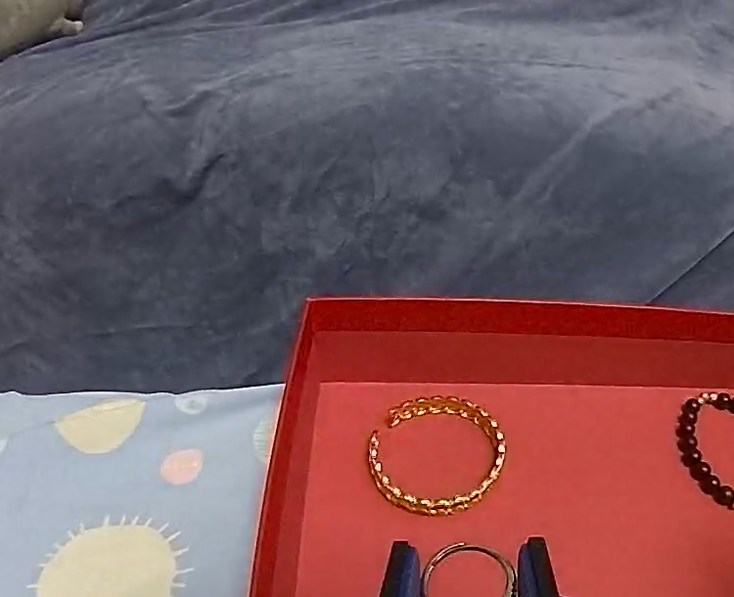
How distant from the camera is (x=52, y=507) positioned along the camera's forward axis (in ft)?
0.749

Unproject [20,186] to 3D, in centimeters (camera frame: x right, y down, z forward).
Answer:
(-43.5, -15.7, 66.3)

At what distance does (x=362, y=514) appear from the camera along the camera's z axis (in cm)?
22.7

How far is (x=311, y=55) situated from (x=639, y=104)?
1.285 ft

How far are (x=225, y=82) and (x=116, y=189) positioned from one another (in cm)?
17.3

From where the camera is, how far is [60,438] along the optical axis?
255 millimetres

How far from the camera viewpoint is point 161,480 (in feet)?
0.792

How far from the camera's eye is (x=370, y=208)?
655 millimetres

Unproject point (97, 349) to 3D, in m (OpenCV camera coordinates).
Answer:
(-0.365, 0.054, 0.760)

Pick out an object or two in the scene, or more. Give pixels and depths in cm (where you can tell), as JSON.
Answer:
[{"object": "gold bangle", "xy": [436, 450]}, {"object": "dark bead bracelet", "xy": [732, 453]}, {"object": "red tray", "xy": [549, 333], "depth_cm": 26.0}, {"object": "silver ring", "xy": [471, 592]}]

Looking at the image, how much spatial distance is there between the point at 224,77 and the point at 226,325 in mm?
300

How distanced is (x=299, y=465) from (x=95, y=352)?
25.07 inches

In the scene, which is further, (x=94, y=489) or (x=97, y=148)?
(x=97, y=148)

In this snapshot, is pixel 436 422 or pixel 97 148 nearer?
pixel 436 422

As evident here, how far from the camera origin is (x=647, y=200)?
0.619 metres

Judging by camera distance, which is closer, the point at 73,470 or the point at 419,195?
the point at 73,470

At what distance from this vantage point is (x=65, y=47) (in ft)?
2.779

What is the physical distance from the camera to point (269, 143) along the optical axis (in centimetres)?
63.8
